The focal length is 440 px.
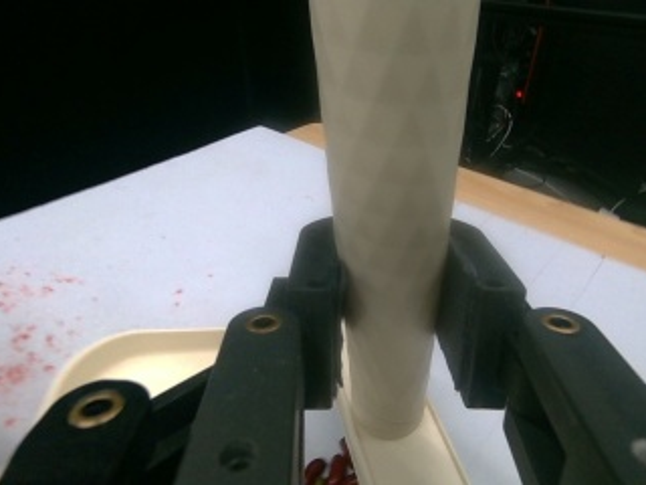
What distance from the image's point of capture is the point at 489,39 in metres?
1.585

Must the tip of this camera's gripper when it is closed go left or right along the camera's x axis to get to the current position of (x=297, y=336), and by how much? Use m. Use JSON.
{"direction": "left", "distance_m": 0.020}

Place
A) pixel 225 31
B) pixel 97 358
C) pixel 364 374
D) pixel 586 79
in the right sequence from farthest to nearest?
pixel 586 79
pixel 225 31
pixel 97 358
pixel 364 374

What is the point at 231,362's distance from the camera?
0.063 metres

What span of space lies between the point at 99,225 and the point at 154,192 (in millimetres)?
59

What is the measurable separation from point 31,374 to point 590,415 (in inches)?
10.99

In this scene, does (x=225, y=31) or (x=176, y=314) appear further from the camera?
(x=225, y=31)

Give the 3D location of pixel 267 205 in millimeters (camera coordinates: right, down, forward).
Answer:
(-48, -33, 387)

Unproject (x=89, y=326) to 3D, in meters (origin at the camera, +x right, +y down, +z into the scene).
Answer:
(-0.142, 0.051, 0.276)

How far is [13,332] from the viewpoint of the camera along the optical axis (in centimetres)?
27.5

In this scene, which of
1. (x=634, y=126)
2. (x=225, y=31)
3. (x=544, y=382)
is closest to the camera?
(x=544, y=382)

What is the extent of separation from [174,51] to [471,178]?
925 millimetres

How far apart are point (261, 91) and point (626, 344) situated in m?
1.274

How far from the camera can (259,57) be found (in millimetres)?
1304

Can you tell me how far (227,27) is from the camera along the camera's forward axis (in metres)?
1.193

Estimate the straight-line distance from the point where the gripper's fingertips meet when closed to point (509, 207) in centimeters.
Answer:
33.5

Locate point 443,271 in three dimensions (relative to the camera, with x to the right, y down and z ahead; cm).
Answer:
(2.5, 0.6, 8.8)

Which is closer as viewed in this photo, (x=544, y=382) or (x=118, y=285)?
(x=544, y=382)

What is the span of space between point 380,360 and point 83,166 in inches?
42.86

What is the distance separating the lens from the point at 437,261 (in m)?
0.084

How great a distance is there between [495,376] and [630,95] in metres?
1.705

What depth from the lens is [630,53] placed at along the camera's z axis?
1332 millimetres

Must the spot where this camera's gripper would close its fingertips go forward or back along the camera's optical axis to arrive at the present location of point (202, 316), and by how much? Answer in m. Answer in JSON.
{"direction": "forward", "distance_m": 0.168}

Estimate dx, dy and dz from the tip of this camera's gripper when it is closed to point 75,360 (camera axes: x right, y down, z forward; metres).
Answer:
(-0.135, 0.051, 0.107)

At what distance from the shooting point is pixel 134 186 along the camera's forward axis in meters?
0.423

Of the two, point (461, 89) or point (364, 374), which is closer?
point (461, 89)

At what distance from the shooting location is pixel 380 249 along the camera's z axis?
0.080 metres
